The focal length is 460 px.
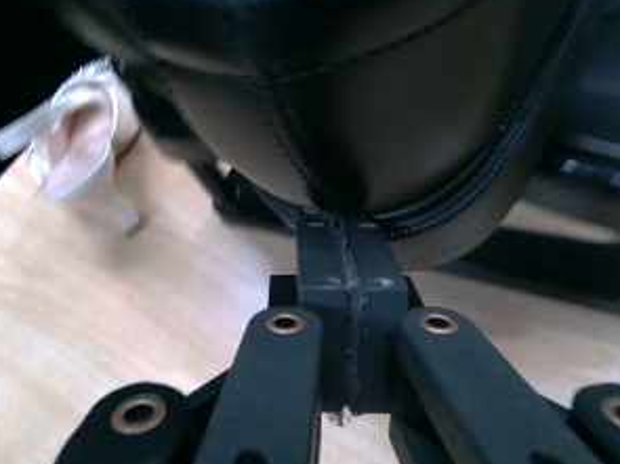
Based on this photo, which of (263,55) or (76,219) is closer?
(263,55)

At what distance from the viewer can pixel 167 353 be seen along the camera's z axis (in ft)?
0.873

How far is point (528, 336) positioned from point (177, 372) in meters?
0.183

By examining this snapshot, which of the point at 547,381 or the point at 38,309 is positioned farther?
the point at 38,309

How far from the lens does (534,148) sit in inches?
3.76

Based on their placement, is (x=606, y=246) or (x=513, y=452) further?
(x=606, y=246)

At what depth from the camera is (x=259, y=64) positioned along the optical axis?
0.066m

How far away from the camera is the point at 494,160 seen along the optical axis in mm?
93

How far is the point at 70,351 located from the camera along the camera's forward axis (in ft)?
0.955

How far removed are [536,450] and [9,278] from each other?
1.309 ft

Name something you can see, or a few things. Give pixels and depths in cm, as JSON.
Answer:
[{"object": "black shoe", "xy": [379, 91], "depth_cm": 7.2}]

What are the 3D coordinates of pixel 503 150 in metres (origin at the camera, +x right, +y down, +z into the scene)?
(0.039, -0.016, 0.092)

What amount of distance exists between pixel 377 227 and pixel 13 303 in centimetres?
33.7

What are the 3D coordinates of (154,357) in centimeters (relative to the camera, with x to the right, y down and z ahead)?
(-9.2, 7.4, 26.8)

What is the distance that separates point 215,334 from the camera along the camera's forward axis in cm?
26.2

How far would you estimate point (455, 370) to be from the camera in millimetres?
62

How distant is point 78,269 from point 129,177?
85mm

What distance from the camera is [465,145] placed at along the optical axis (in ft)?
0.292
